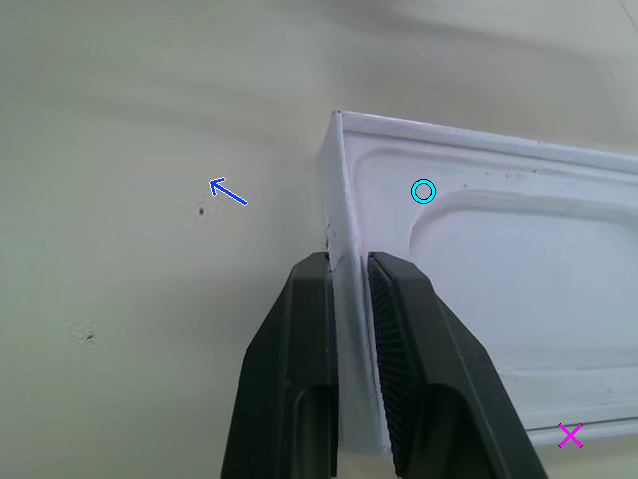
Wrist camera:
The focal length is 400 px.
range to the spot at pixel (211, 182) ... 12.1 cm.
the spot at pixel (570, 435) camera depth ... 9.6 cm.
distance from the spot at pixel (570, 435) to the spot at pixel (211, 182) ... 11.8 cm.
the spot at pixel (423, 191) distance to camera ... 11.7 cm.
